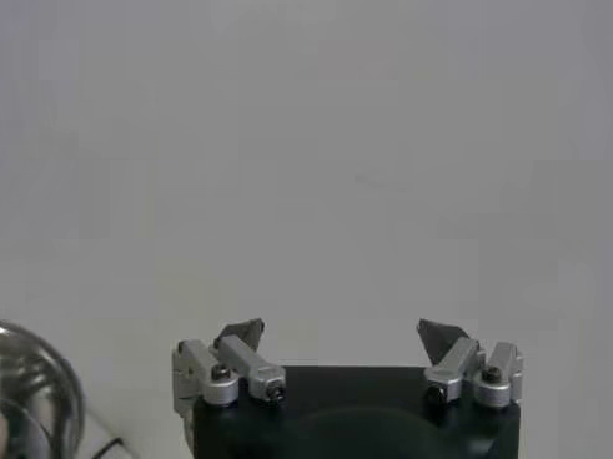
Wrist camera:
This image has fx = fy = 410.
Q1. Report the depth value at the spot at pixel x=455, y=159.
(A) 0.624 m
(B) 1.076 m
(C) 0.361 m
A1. C

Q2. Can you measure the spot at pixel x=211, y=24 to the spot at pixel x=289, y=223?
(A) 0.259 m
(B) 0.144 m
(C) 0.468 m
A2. A

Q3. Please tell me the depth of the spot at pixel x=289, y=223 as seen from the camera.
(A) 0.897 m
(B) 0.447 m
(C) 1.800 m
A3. B

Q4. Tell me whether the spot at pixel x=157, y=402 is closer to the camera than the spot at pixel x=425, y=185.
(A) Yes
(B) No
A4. B

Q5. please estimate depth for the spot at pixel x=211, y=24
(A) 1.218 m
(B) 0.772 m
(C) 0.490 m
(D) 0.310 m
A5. C

